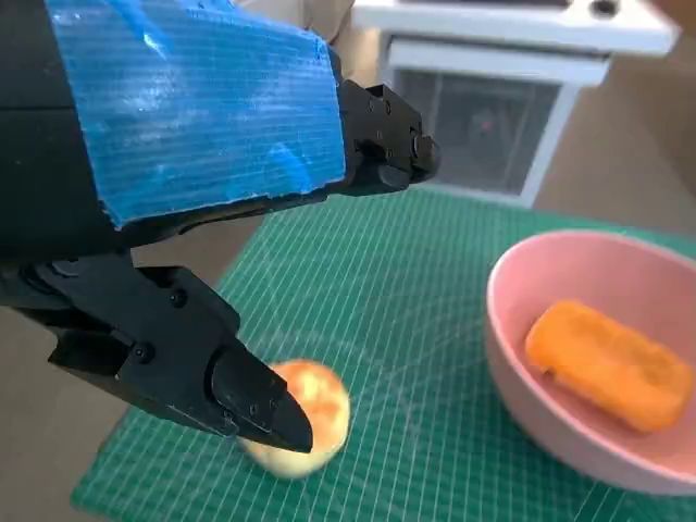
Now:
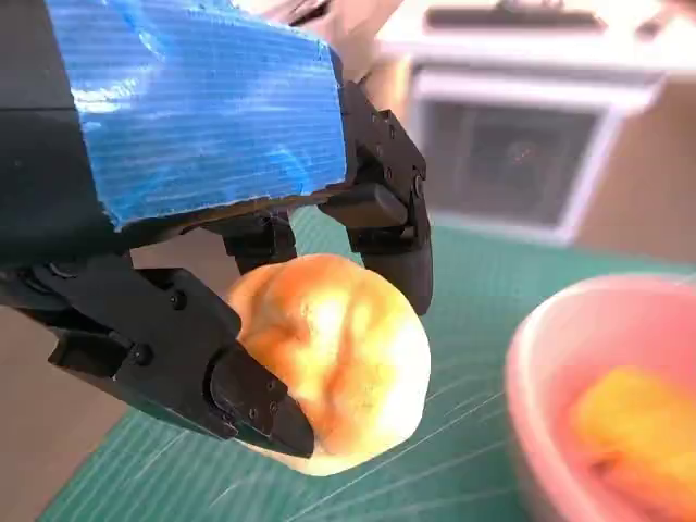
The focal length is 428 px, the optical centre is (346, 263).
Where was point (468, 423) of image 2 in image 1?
[448, 347]
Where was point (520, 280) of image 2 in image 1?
[488, 235]
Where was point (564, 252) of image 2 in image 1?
[526, 213]
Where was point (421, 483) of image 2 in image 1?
[414, 391]
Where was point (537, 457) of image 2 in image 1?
[503, 353]
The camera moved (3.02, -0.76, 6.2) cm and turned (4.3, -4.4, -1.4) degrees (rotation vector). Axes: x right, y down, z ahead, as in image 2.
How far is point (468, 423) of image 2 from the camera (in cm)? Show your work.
In image 1: (448, 347)
Lens distortion: small
Corrected for the turn = (448, 347) rotated by (-4.3, 4.4, 1.4) degrees = (483, 386)
Shift in y = 386 - 423 = -37 px
Pixels from centre = 386 - 263 = 123 px
Depth = (focal length * move down - pixels from centre * move ahead) / shift = (428 * (-0.76) - 123 * 6.2) / (-37) = (-325.28 - 762.6) / (-37) = -1087.88 / (-37) = 29.4 cm
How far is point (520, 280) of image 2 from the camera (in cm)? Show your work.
In image 1: (488, 235)
Lens distortion: small
Corrected for the turn = (488, 235) rotated by (-4.3, 4.4, 1.4) degrees = (525, 271)
Shift in y = 271 - 280 = -9 px, too small to triangulate
Estimated depth ~ 40.5 cm
